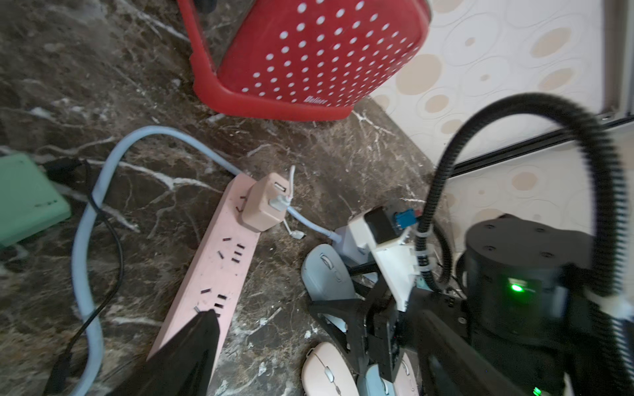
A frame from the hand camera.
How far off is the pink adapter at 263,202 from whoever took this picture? I'd say 18.5cm.
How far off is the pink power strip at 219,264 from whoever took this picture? I'd say 19.0cm.
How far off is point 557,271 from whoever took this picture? I'd say 12.4cm.
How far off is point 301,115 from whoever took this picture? I'd say 31.6cm.
